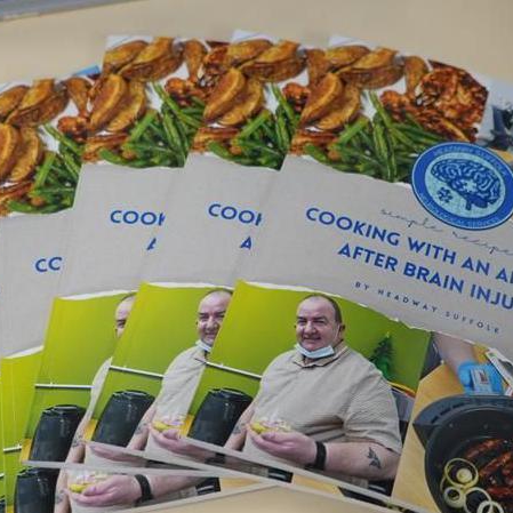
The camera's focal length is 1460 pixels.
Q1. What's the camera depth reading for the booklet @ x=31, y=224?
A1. 34.0 in

